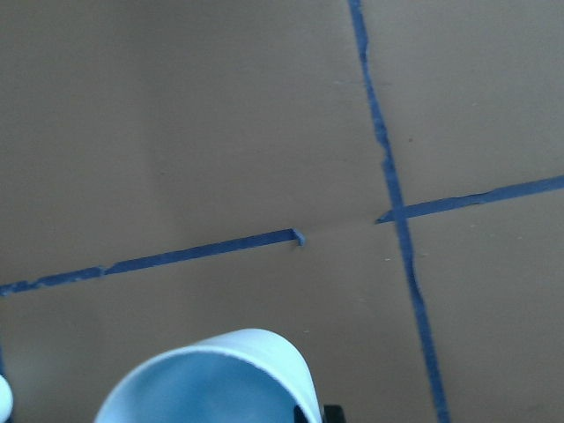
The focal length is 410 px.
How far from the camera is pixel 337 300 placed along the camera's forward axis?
0.343 m

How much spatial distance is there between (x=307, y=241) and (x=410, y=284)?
92mm

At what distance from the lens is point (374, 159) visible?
1.114 ft

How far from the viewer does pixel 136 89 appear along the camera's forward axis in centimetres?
37.1

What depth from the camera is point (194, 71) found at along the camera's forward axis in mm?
363

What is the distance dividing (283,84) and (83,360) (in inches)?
12.24

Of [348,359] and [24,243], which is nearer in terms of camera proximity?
[348,359]

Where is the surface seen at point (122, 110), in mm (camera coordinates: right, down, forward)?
(-147, -91, 372)

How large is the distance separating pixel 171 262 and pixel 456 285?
243 millimetres

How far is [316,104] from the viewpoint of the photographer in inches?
13.65

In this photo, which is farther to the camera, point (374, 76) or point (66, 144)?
point (66, 144)

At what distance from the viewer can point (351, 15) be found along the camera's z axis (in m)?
0.344

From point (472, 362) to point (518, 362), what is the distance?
35 mm

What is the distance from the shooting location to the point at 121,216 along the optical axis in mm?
372

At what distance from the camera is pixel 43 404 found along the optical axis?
0.382m

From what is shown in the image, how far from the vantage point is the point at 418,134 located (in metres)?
0.335

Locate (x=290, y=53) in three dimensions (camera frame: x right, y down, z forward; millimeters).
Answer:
(6, -135, 350)

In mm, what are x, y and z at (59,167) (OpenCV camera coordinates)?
(-209, -40, 381)

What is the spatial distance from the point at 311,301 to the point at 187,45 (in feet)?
0.824

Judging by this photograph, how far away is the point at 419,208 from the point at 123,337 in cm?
28.4

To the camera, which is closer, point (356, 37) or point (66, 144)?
point (356, 37)
